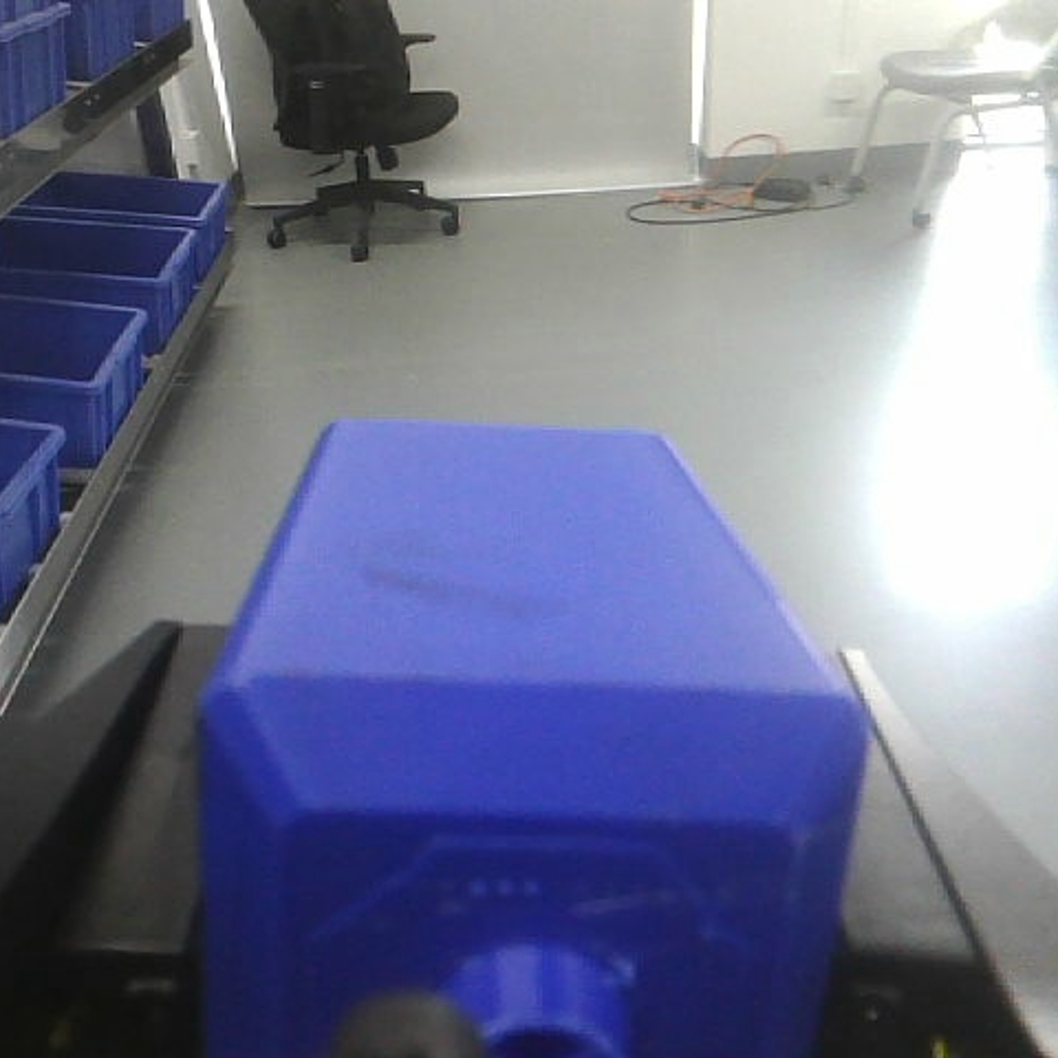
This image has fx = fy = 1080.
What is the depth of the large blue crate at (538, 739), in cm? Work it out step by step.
Real span ~ 4.3 cm
Endpoints: (203, 739), (865, 739)
Apparent span = 865 - 203 = 662 px
Depth = focal length * real span / apparent span = 1080 * 4.3 / 662 = 7.0 cm
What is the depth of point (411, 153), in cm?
395.3
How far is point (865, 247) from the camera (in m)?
3.268
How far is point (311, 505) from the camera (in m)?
0.100
